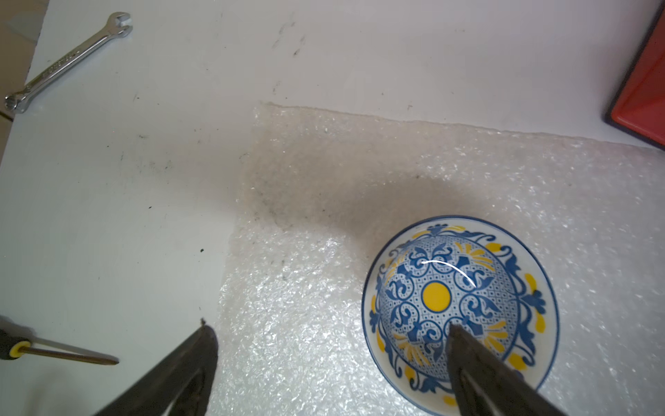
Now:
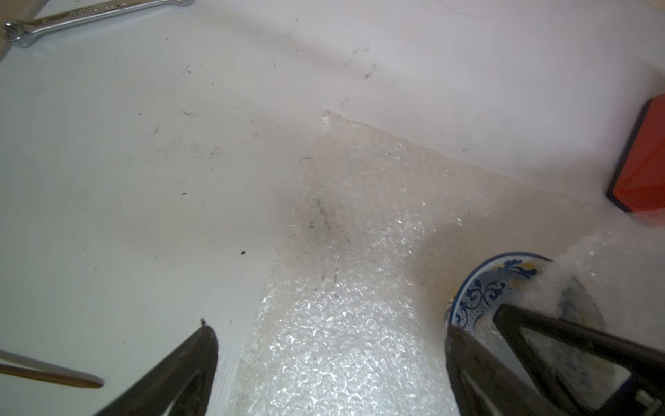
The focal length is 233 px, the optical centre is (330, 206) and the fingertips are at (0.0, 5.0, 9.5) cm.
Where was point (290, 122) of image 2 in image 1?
[226, 122]
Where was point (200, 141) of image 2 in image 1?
[155, 159]
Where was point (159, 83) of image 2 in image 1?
[117, 115]
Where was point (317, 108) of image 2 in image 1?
[250, 102]
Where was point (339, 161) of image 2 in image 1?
[275, 150]
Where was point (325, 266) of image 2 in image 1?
[270, 253]
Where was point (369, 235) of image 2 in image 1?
[310, 218]
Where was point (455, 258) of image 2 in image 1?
[400, 228]
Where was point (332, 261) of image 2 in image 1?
[277, 247]
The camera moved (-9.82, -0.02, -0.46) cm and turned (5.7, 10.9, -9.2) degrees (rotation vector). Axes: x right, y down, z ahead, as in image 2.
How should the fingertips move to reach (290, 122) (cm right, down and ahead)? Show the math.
In image 1: (226, 122)
Lens distortion: small
With the camera's turn undone = (226, 122) rotated by (-5.7, -10.9, 9.2) degrees = (187, 120)
Shift in x = 187 - 290 = -103 px
Pixels from centre = 187 - 330 = -143 px
Depth = (focal length * move right - pixels from centre * move ahead) / shift = (233 * (-9.82) - (-143) * (-0.46)) / (-103) = (-2288.06 - 65.78) / (-103) = -2353.84 / (-103) = 22.9 cm
Right of the camera ~ -4.0 cm
Down from the camera ~ -7.8 cm
From the fingertips = (right, down, depth) - fingertips = (-4.0, -7.8, 22.9) - (0.0, 5.0, 9.5) = (-4.0, -12.8, 13.4) cm
Between the fingers? no
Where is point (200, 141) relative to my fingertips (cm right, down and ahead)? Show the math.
In image 1: (155, 159)
Lens distortion: small
With the camera's turn undone = (155, 159) rotated by (-5.7, -10.9, 9.2) degrees = (89, 141)
Shift in x = 89 - 200 = -111 px
Pixels from centre = 89 - 330 = -241 px
Depth = (focal length * move right - pixels from centre * move ahead) / shift = (233 * (-9.82) - (-241) * (-0.46)) / (-111) = (-2288.06 - 110.86) / (-111) = -2398.92 / (-111) = 21.6 cm
Right of the camera ~ -12.1 cm
Down from the camera ~ -5.6 cm
From the fingertips = (right, down, depth) - fingertips = (-12.1, -5.6, 21.6) - (0.0, 5.0, 9.5) = (-12.1, -10.6, 12.1) cm
Between the fingers? no
